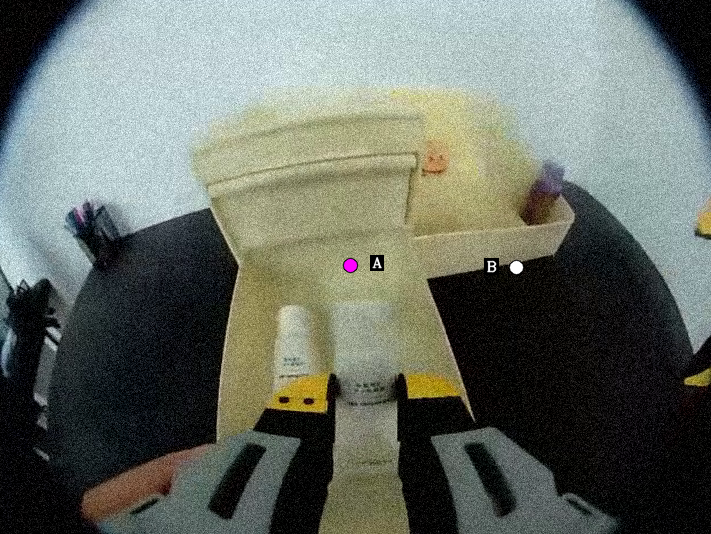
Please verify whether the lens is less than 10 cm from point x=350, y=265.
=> no
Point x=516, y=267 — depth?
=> 22.1 cm
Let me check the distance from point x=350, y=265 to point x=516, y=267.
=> 18.4 cm
